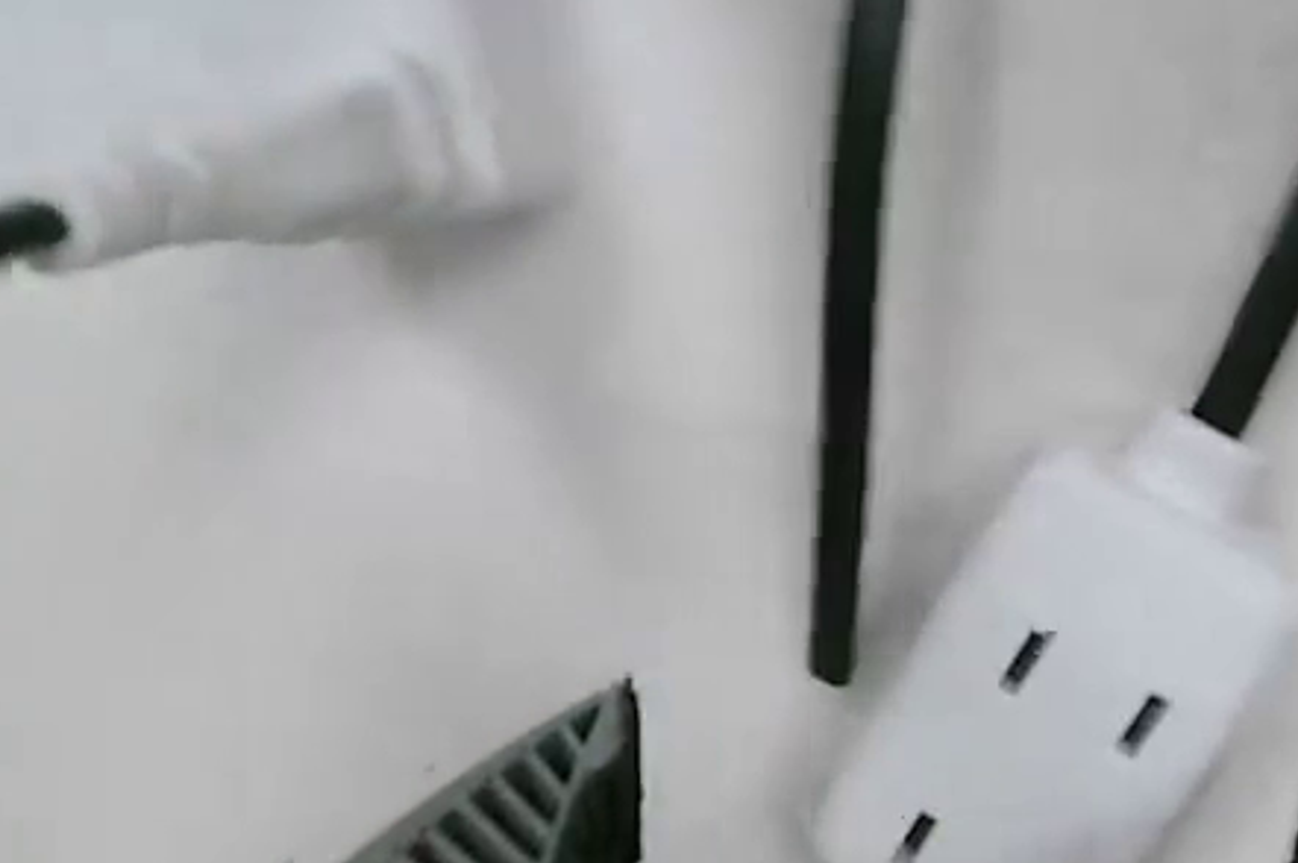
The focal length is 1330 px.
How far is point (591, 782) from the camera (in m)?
0.115
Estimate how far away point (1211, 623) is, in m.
0.123
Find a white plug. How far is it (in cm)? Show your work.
Position in the image: (1085, 667)
Edges: (944, 602), (1212, 765)
Size in the image = sqrt((1212 - 944)^2 + (765 - 602)^2) = 314 px
True size: about 2.9 cm
Depth = focal length * true size / size in the image = 1330 * 2.9 / 314 = 12.3 cm
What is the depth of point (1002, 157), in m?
0.119
